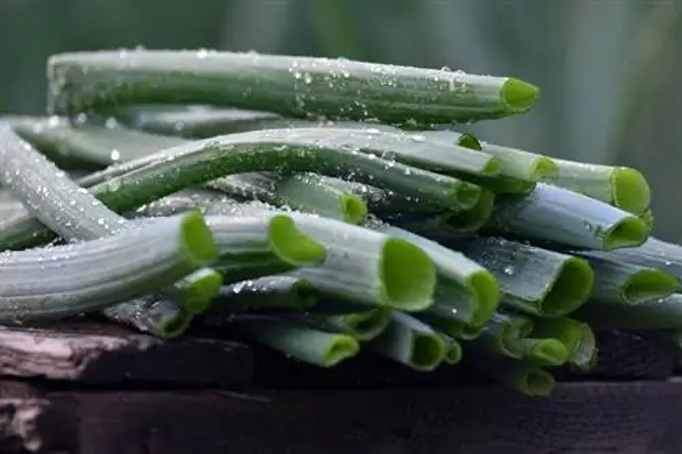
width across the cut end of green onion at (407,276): 0.009 metres
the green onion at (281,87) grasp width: 0.011 metres
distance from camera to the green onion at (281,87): 0.404 metres
